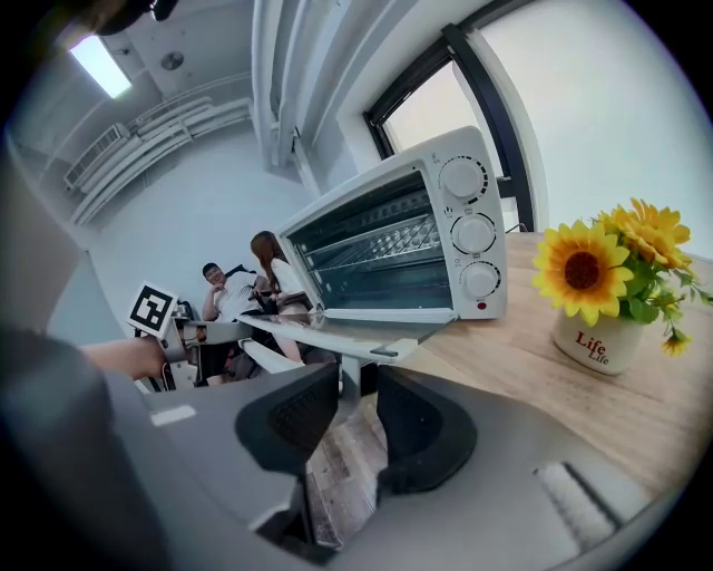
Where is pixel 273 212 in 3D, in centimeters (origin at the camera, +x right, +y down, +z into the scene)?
(-105.9, -85.3, 183.5)

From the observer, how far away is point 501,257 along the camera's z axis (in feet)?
0.545

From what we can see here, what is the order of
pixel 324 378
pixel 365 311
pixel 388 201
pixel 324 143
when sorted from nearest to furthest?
pixel 324 378 < pixel 388 201 < pixel 365 311 < pixel 324 143

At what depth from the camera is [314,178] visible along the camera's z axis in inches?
62.24

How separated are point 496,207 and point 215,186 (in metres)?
2.541

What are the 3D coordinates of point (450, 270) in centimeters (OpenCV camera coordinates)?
(12.5, -1.6, 21.4)

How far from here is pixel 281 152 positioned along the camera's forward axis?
1465 millimetres

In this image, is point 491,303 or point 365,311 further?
point 365,311

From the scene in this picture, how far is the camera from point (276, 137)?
1.233 meters

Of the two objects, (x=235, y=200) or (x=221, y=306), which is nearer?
(x=221, y=306)

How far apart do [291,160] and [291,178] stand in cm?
24.2

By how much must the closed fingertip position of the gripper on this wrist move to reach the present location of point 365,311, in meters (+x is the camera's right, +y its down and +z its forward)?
(0.020, 0.012, 0.253)

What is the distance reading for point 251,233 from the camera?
5.769 feet

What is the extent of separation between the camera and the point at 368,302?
1.243 feet

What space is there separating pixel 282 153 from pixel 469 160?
2114 millimetres

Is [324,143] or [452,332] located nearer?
[452,332]

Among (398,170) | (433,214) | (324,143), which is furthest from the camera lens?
(324,143)

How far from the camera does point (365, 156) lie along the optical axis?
3.693ft

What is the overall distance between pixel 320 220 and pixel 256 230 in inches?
76.61

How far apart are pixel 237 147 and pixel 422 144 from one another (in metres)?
2.587

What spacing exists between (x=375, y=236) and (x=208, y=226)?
2275mm

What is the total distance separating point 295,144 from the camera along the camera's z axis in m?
1.401

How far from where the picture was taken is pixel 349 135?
3.407ft

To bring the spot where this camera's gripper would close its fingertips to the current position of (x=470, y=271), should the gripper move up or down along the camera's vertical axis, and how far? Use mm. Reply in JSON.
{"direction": "up", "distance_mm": 66}

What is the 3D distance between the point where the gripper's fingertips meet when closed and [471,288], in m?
0.182

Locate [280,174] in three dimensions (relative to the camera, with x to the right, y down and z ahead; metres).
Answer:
(-1.011, -1.363, 1.794)

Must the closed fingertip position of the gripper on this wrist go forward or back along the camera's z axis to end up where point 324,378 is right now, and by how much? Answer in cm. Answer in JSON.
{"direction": "back", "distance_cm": 1.9}
